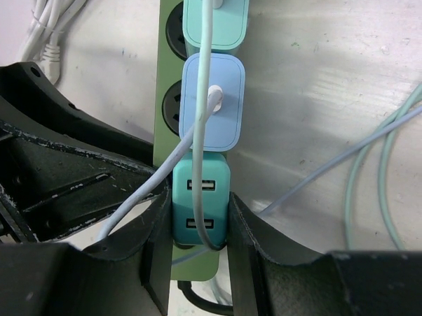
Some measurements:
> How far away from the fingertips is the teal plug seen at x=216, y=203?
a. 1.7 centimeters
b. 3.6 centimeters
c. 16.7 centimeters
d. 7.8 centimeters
a.
